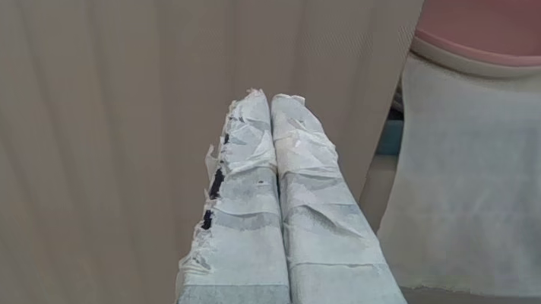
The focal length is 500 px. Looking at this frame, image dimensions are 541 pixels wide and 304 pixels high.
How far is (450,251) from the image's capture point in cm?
50.2

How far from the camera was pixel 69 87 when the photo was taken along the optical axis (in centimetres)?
32.9

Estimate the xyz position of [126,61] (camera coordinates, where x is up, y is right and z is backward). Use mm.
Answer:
(59, -95, -318)

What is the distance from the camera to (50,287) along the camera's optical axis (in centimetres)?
50.1

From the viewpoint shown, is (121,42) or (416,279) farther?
(416,279)

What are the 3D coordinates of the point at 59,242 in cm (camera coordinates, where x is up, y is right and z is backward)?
(-8.5, -19.7, -44.9)

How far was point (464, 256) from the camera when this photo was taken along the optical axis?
0.508m

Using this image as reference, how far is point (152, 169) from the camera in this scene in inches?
15.36

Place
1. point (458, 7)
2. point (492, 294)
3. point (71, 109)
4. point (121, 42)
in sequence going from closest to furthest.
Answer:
1. point (121, 42)
2. point (71, 109)
3. point (458, 7)
4. point (492, 294)

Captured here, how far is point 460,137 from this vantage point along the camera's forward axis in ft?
1.403

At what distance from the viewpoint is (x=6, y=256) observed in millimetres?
461

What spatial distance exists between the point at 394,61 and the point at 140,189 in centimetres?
22.2

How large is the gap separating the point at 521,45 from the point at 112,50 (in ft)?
1.172

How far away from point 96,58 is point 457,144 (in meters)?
0.297

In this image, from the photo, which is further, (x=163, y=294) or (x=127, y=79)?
(x=163, y=294)

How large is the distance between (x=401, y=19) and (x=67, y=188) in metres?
0.286

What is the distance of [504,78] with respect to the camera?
0.433 m

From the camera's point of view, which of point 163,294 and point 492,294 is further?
point 492,294

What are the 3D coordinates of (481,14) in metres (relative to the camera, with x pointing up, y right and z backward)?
(0.135, 0.205, -0.501)

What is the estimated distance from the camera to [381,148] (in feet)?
1.421

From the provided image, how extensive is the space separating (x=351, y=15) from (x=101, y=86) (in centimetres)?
17.1

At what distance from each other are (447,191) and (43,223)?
0.358m

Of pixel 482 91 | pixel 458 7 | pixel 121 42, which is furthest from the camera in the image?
pixel 458 7
